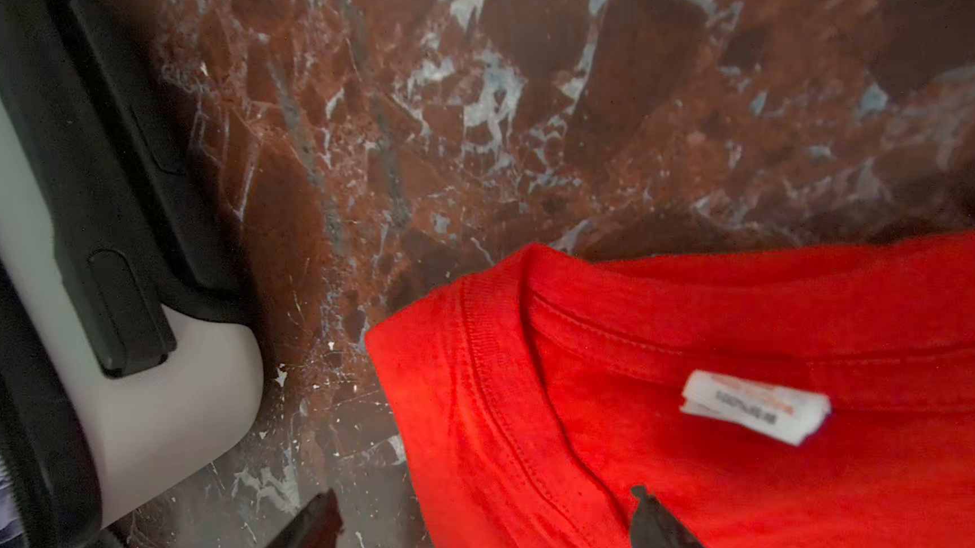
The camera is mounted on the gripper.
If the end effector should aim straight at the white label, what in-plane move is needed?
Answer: Right by 72 millimetres, up by 19 millimetres.
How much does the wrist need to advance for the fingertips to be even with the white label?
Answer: 13 millimetres.
